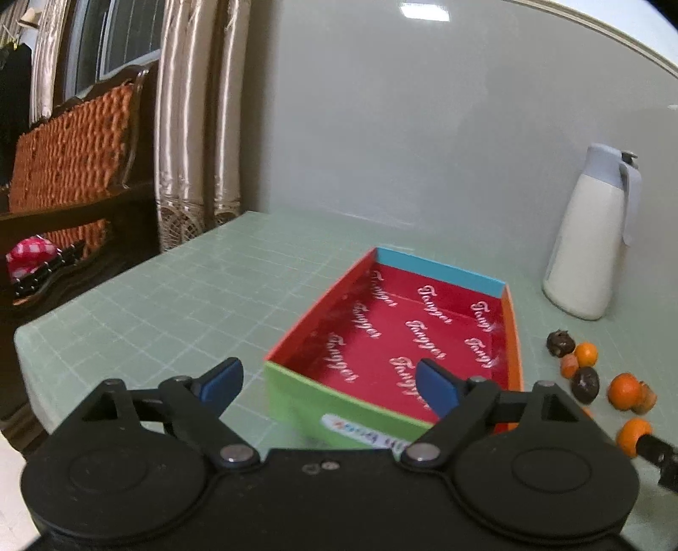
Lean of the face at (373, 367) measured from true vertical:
89 degrees
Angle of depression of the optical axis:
26 degrees
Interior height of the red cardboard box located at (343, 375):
0.055 m
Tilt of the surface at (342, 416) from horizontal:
90 degrees
